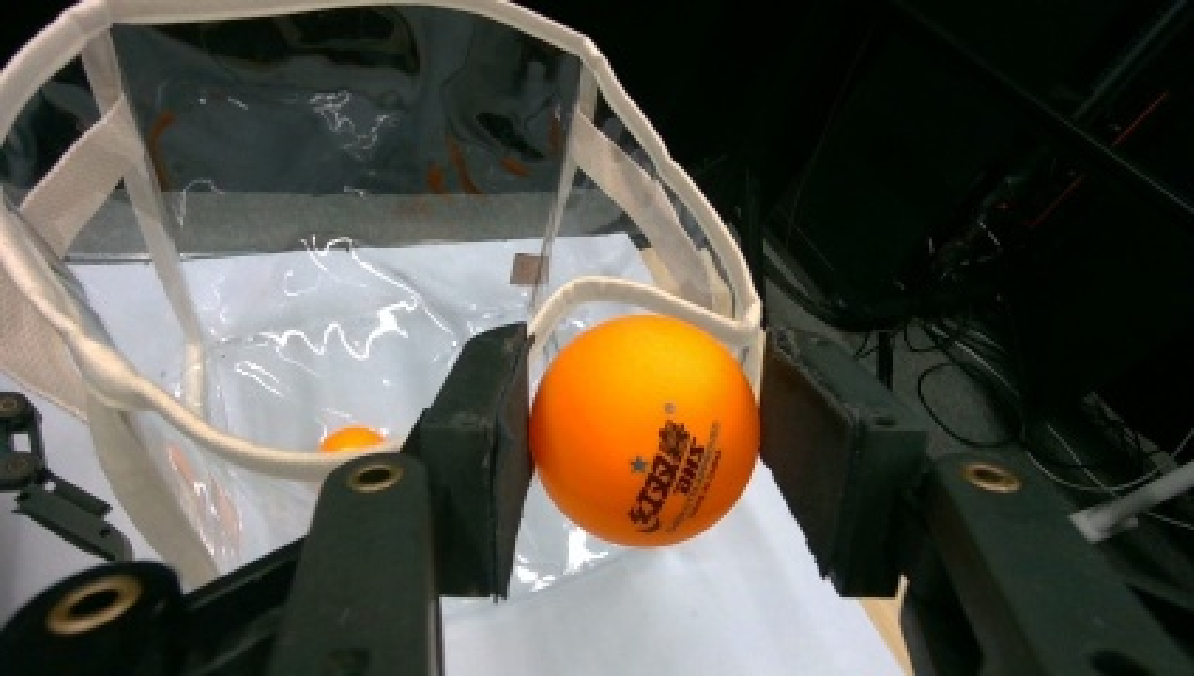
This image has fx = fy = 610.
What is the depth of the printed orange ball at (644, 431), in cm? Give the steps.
Physical size ≈ 3.1 cm
Edge pixels: (644, 316), (644, 545)
Size in pixels = 545 − 316 = 229 px
Distance = focal length × physical size / size in pixels = 610 × 3.1 / 229 = 8.3 cm
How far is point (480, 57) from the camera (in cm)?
33.4
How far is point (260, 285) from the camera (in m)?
0.409
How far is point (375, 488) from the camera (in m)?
0.064
